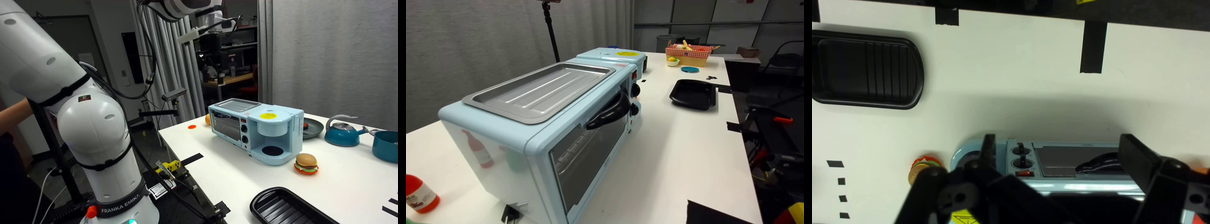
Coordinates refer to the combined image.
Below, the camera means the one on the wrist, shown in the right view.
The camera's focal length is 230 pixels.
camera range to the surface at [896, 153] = 0.559 meters
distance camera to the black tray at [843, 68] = 0.499 meters
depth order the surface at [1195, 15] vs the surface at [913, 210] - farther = the surface at [1195, 15]
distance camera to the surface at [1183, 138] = 0.567 meters
